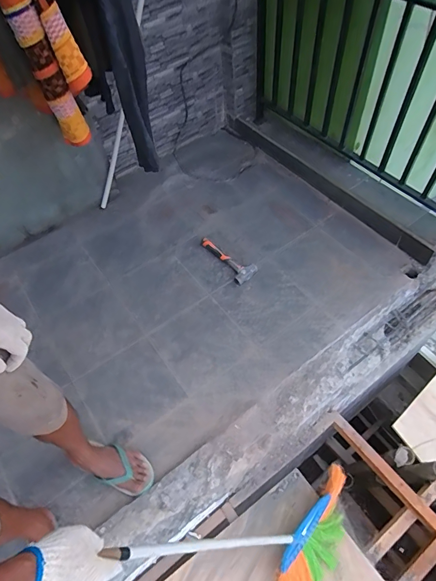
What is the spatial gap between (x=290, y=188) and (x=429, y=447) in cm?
118.0

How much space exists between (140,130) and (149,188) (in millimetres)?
650

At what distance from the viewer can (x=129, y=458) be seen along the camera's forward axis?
1.100m

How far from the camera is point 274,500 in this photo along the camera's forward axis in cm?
113.5

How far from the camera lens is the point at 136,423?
1.185 m

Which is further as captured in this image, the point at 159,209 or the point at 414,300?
the point at 159,209

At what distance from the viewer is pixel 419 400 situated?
62.24 inches

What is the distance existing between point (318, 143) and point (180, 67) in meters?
0.647

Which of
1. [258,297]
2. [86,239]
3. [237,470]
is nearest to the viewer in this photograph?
[237,470]

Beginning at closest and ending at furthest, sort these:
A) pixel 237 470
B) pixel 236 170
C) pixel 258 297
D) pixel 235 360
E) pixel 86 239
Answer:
1. pixel 237 470
2. pixel 235 360
3. pixel 258 297
4. pixel 86 239
5. pixel 236 170

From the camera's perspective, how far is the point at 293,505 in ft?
3.654

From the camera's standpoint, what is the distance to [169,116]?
1665 mm

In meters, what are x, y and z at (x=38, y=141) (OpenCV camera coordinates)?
(-0.674, -0.558, 1.379)

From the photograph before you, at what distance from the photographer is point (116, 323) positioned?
137.8cm

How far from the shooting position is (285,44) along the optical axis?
132.0cm

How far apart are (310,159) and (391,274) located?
23.17 inches

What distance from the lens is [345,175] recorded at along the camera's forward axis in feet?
4.998

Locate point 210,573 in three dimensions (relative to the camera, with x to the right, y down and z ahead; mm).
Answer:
(-22, 782, 1015)

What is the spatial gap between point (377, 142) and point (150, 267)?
0.950 metres

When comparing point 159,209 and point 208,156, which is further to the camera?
point 208,156

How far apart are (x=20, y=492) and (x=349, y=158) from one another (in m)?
1.651

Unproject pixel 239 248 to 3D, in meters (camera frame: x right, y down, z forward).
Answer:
(0.091, -0.173, 1.518)

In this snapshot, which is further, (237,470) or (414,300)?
(414,300)
